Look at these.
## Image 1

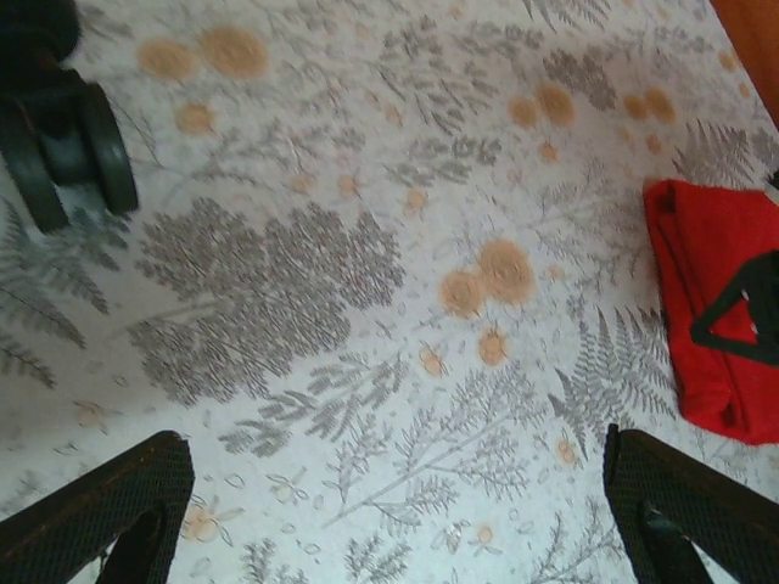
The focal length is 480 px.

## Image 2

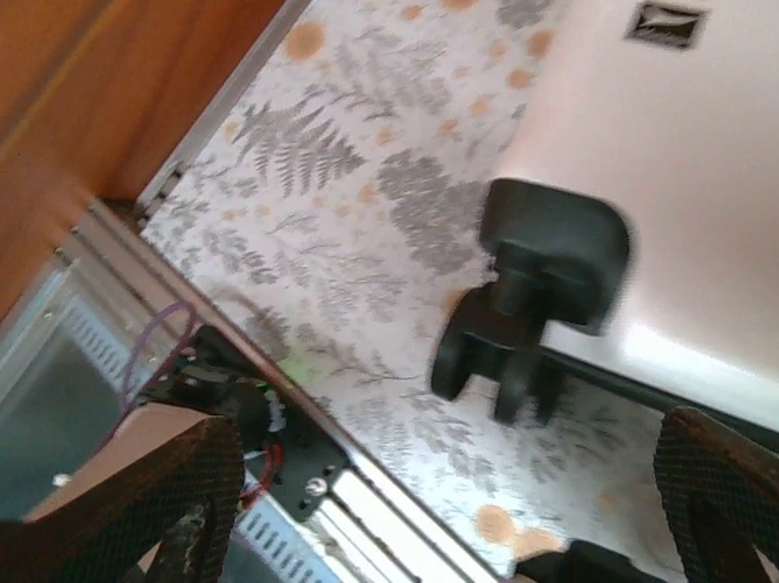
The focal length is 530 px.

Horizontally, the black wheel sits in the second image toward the right.
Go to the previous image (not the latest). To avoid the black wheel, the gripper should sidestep right.
